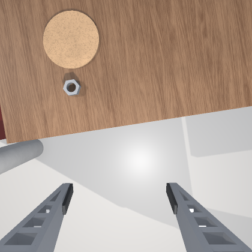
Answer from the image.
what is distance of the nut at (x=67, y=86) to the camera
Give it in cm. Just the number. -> 40.4
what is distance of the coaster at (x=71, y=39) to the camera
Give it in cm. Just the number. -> 40.3
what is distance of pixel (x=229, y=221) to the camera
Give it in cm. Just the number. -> 108.5
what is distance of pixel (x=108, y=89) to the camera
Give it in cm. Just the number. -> 41.0
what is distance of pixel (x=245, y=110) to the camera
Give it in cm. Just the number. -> 105.0
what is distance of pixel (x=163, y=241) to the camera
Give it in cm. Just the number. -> 110.2
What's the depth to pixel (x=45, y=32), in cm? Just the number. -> 40.3
